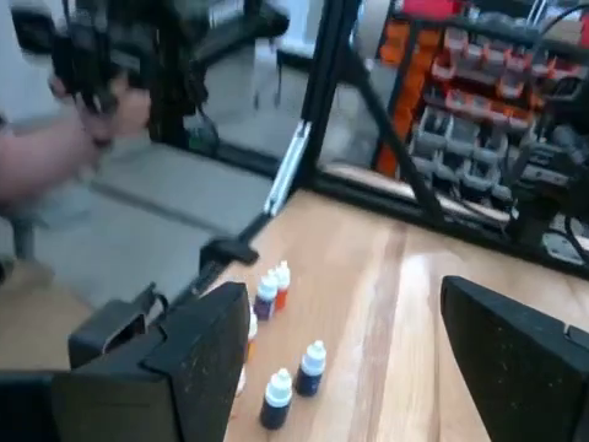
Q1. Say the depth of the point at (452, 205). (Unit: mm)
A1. 731 millimeters

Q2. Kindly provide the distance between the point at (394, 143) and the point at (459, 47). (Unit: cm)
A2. 172.8 centimeters

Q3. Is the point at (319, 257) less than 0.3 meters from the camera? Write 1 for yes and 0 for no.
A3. 0

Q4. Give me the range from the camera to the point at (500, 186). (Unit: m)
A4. 2.022 meters

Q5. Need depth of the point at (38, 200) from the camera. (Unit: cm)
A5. 70.1 centimeters

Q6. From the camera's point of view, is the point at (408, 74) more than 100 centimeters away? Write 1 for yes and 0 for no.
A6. 1

